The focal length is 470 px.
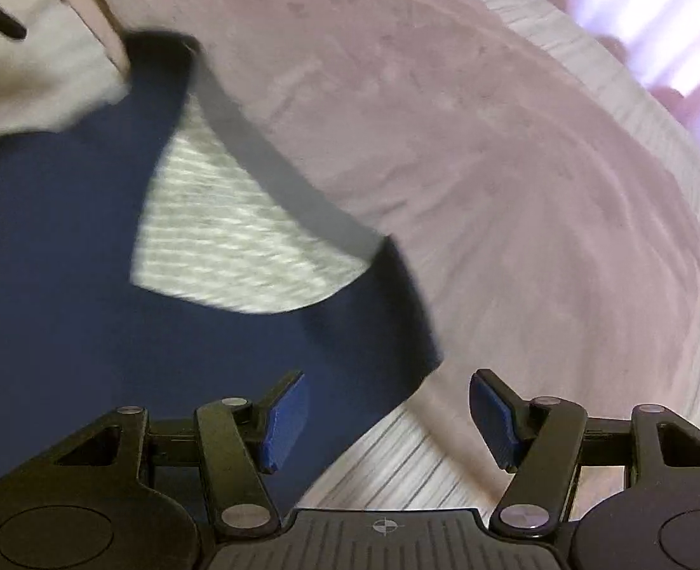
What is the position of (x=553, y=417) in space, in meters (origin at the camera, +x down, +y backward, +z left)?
(0.026, -0.086, -0.039)

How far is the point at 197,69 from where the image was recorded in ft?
0.973

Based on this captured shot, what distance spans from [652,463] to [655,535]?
0.064 feet

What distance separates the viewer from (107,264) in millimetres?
239

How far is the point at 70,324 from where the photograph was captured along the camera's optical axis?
8.56 inches

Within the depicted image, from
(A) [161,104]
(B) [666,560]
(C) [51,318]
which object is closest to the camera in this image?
(B) [666,560]

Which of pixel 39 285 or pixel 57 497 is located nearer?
pixel 57 497

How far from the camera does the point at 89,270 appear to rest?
234 millimetres

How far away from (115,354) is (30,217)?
0.331 feet

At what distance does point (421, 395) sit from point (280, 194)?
14.3cm

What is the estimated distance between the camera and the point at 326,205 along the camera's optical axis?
28.7cm

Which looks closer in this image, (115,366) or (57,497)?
(57,497)

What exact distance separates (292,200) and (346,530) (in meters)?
0.245

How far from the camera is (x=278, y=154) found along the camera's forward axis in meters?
0.288

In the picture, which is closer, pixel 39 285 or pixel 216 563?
pixel 216 563

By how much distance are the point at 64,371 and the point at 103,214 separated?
94 millimetres

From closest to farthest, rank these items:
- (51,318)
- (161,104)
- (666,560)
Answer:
(666,560), (51,318), (161,104)

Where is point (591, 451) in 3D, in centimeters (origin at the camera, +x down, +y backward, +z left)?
(3.3, -8.3, -4.7)

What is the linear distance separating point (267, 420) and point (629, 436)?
7.4 centimetres

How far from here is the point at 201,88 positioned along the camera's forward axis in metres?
0.295

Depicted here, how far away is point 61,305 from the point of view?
220 millimetres

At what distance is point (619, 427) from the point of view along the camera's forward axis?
0.083 metres

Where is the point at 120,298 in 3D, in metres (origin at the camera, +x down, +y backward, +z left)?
(0.008, -0.233, 0.121)
